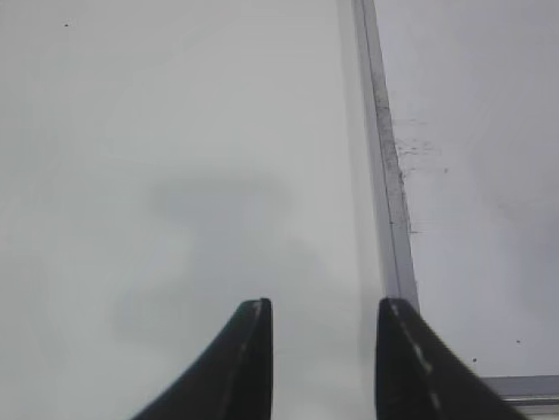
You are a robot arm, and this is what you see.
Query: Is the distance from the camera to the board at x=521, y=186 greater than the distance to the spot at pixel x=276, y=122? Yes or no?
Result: no
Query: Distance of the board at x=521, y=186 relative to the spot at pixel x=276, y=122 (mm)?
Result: 188 mm
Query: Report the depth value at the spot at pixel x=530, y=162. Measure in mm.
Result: 387 mm
